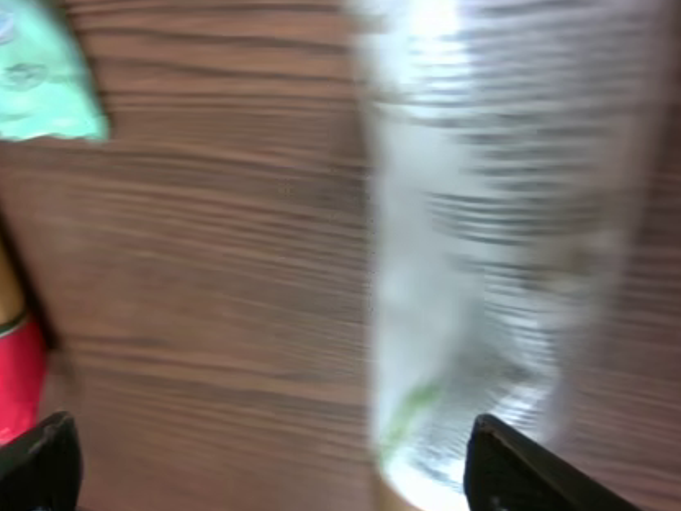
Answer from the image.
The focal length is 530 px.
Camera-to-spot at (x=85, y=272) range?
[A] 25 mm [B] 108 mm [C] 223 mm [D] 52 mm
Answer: C
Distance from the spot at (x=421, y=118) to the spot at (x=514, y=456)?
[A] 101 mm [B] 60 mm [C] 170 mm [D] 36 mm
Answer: B
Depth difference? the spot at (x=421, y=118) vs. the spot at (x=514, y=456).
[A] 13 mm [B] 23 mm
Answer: B
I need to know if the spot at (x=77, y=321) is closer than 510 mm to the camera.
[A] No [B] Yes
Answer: B
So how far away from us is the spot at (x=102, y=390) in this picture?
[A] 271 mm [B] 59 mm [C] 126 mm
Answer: A
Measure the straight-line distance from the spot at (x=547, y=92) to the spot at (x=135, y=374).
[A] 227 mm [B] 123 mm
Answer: A
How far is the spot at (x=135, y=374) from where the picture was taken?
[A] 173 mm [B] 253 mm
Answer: B
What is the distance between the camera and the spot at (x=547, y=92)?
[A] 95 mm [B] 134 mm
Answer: A
